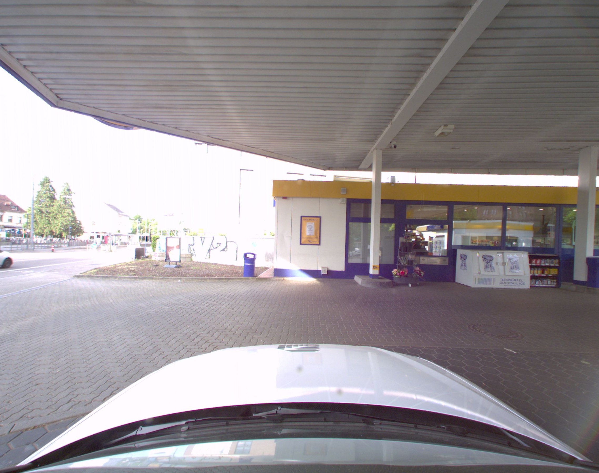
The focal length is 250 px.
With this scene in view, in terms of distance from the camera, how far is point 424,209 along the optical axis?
10.3m

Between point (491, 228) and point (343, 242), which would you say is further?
point (491, 228)

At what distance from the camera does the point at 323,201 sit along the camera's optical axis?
9407mm

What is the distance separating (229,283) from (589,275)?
37.8 ft

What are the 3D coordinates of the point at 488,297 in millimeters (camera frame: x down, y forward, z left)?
(1654, 6942, -5129)

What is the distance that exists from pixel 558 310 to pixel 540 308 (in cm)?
36

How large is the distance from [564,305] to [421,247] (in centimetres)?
589

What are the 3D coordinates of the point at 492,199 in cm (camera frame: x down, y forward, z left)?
(-129, 922, -683)

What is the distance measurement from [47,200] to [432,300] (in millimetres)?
86405

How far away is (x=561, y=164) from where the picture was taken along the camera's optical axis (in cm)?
1028

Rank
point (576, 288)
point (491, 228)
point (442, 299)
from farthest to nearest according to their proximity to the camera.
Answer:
1. point (491, 228)
2. point (576, 288)
3. point (442, 299)

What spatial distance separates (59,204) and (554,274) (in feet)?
286

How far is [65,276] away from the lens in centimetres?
1118

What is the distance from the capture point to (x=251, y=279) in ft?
30.2

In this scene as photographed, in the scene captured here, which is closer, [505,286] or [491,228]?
[505,286]

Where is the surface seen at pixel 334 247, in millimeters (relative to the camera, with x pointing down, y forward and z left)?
(412, 9376, -1288)

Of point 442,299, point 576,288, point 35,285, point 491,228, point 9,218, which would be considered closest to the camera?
point 442,299

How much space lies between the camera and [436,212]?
11984 millimetres

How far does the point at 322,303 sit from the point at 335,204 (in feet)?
14.5

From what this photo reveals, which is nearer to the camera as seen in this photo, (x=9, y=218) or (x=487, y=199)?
(x=487, y=199)

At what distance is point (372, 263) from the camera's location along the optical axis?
840cm

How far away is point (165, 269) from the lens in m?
12.0

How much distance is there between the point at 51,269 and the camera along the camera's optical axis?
1431 centimetres
